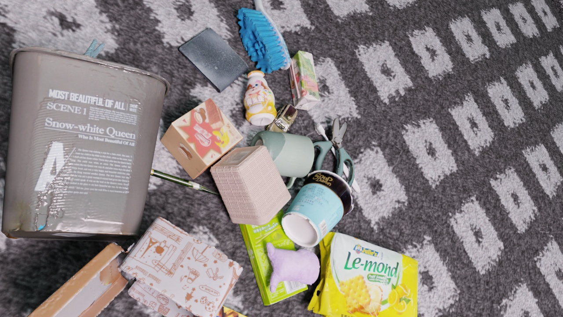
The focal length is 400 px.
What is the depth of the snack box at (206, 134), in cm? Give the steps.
Edges: (175, 158), (226, 116)
Real size across the view ≈ 11.7 cm
Size in the image = sqrt((226 - 175)^2 + (158 - 116)^2) = 66 px
Depth = focal length * real size / size in the image = 400 * 11.7 / 66 = 70.9 cm
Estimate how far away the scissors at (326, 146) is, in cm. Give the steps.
Edges: (346, 122), (348, 184)
Real size across the view ≈ 13.4 cm
Size in the image = sqrt((348 - 346)^2 + (184 - 122)^2) = 62 px
Depth = focal length * real size / size in the image = 400 * 13.4 / 62 = 86.5 cm
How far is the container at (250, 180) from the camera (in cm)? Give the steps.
Edges: (231, 150), (268, 222)
Real size across the view ≈ 14.0 cm
Size in the image = sqrt((268 - 231)^2 + (222 - 150)^2) = 81 px
Depth = focal length * real size / size in the image = 400 * 14.0 / 81 = 69.1 cm
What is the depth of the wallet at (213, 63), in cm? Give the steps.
Edges: (193, 36), (235, 80)
Real size across the view ≈ 12.3 cm
Size in the image = sqrt((235 - 193)^2 + (80 - 36)^2) = 61 px
Depth = focal length * real size / size in the image = 400 * 12.3 / 61 = 80.7 cm
